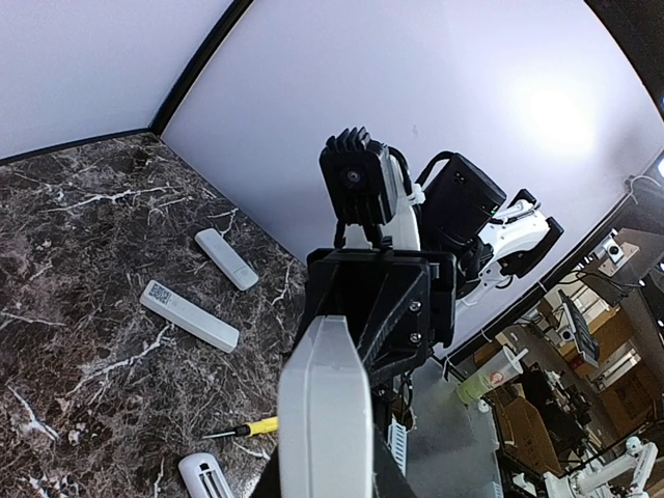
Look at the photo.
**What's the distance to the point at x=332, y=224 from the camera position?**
85.3 cm

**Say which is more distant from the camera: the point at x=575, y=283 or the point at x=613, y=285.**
The point at x=575, y=283

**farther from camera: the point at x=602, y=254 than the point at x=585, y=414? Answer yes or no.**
No

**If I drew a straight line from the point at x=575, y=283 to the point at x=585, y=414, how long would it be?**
342.3 cm

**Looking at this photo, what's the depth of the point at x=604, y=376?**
439.9 cm

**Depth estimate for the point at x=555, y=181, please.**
70.7 cm

